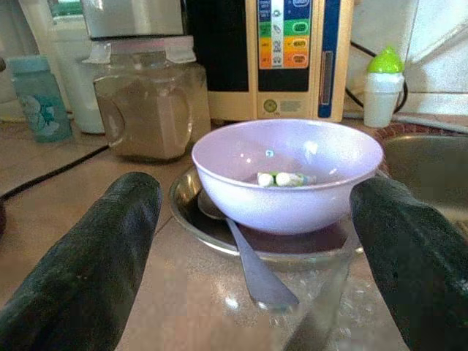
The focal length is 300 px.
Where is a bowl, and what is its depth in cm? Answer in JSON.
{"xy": [333, 153], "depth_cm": 26.9}
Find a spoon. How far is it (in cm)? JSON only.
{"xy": [268, 292], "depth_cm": 13.6}
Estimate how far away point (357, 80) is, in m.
0.511
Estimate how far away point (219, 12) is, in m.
0.391
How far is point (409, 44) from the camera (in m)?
0.474
